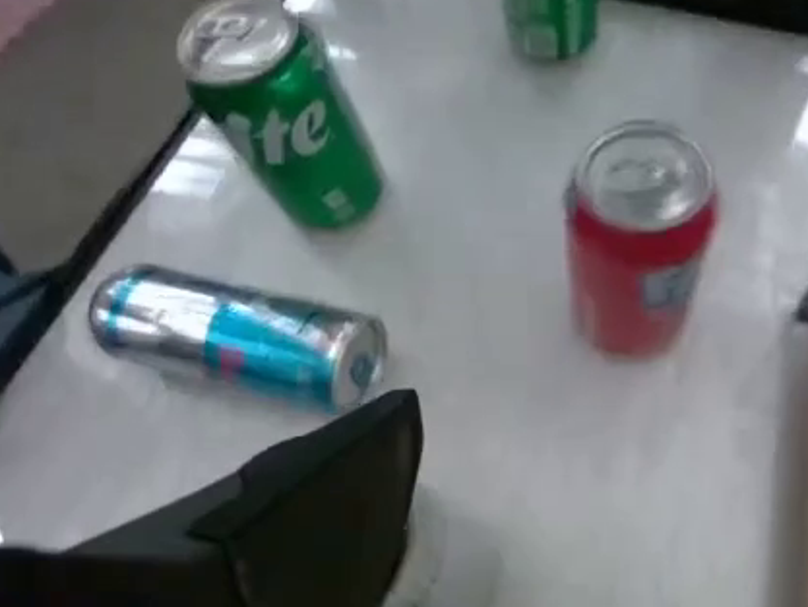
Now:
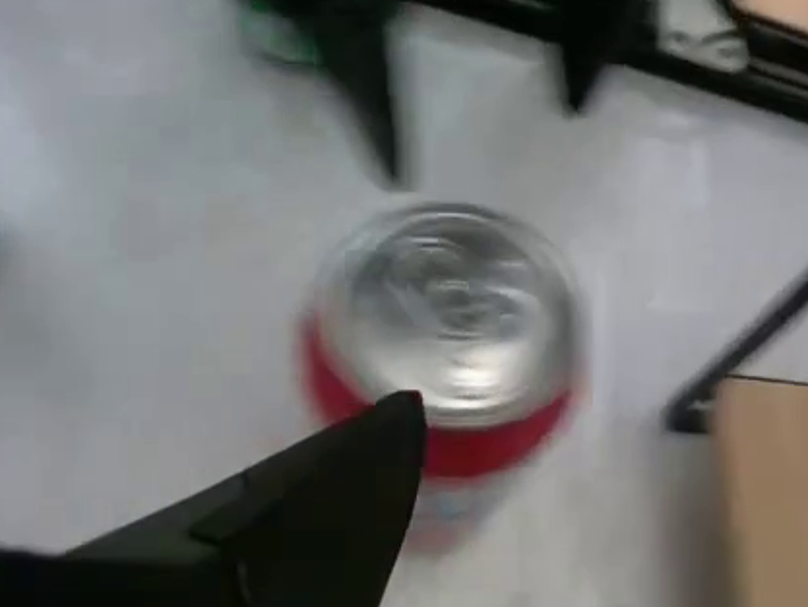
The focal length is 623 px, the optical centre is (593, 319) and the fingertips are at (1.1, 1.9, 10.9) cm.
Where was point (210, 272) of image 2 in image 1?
[498, 195]
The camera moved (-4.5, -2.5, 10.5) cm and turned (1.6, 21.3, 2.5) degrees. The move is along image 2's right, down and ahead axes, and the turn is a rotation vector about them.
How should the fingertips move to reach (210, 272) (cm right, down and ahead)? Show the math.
In image 1: (498, 195)
Lens distortion: too large to triangulate
Depth by eye: about 23.7 cm
Right of the camera = (x - centre x) * depth / focal length = (210 - 593) * 23.7 / 623 = -14.6 cm
Down from the camera = (y - centre y) * depth / focal length = (272 - 319) * 23.7 / 623 = -1.8 cm
From the fingertips = (right, down, depth) - fingertips = (-14.6, -1.8, 23.7) - (1.1, 1.9, 10.9) = (-15.7, -3.7, 12.8) cm
Would closing now pinch that exact spot? no
